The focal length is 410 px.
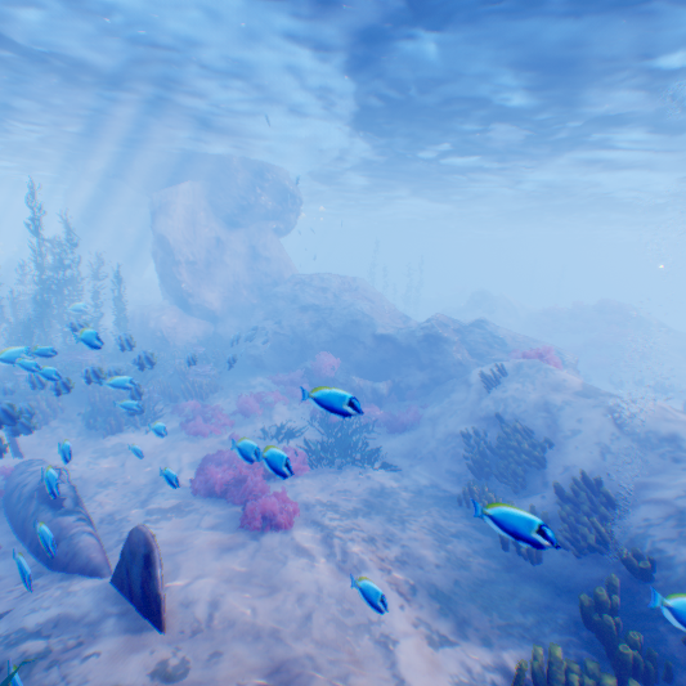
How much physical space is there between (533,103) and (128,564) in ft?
61.6

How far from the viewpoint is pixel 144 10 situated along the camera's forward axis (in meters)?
10.9

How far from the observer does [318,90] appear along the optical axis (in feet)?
50.7

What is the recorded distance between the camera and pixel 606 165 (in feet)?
78.2

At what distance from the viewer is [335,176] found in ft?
102

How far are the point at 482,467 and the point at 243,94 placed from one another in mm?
16209

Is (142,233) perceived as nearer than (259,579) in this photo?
No

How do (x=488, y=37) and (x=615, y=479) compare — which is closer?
(x=615, y=479)

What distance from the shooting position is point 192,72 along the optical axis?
1446cm

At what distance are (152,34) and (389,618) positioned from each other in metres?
15.8

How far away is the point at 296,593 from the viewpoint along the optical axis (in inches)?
240

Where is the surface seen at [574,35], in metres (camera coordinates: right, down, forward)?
(6.27, -8.34, 11.03)

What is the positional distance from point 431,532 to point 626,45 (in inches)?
550

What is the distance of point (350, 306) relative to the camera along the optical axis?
20.9m

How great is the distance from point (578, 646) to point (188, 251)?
23178 millimetres

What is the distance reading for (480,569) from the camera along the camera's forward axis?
25.4 feet

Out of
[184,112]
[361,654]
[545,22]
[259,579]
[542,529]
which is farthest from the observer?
[184,112]

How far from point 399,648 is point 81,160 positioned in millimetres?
35937

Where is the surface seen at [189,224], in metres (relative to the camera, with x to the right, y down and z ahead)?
(-9.09, -7.03, 24.14)

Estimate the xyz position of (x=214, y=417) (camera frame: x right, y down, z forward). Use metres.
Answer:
(-4.76, 2.75, 15.22)

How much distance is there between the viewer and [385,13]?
10.5m

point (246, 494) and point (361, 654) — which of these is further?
point (246, 494)

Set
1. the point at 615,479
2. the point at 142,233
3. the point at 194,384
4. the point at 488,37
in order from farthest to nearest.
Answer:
1. the point at 142,233
2. the point at 194,384
3. the point at 488,37
4. the point at 615,479
